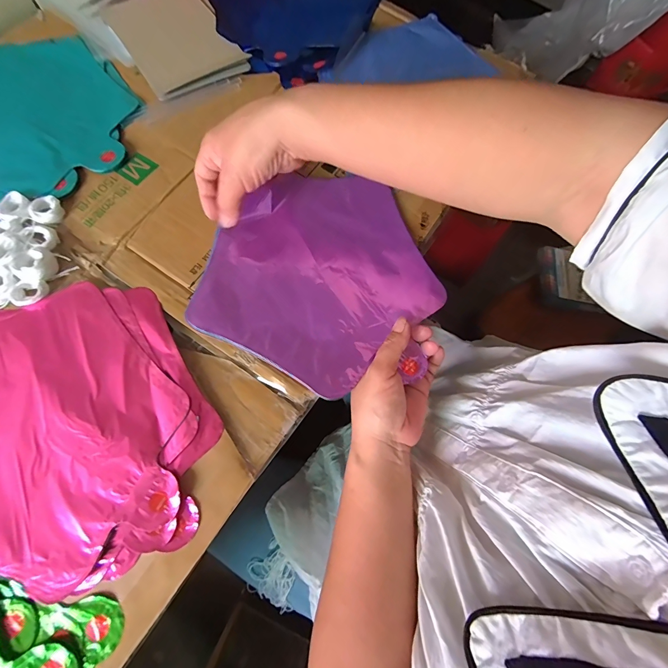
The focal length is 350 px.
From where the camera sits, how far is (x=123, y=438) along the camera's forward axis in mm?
287

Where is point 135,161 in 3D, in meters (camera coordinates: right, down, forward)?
(-0.216, -0.188, 0.375)

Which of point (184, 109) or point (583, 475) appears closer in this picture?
point (583, 475)

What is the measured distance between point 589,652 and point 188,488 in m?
0.264

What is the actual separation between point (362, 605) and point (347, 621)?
0.014 m

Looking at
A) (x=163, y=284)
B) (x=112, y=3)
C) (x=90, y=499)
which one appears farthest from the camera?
(x=112, y=3)

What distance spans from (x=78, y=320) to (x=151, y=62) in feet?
1.064

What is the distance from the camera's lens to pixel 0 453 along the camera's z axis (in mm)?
280

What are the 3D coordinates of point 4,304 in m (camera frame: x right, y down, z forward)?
(-0.303, -0.028, 0.317)

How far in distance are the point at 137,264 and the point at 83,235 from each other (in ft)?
0.218

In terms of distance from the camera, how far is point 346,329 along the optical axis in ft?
1.084

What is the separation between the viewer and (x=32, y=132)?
37.6 centimetres

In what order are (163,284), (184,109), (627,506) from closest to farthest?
1. (627,506)
2. (163,284)
3. (184,109)

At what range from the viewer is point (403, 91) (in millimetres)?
223

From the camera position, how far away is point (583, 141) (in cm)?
19.4

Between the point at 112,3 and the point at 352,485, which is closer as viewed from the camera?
the point at 352,485

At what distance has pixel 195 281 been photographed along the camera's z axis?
338 mm

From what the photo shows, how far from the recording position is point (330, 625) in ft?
0.795

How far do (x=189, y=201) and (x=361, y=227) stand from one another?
0.182 meters

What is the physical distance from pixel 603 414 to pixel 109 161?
0.486 metres

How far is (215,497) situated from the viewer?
0.282 metres

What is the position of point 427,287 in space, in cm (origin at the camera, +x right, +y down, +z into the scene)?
(9.3, -4.6, 34.1)

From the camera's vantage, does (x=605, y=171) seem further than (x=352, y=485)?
No
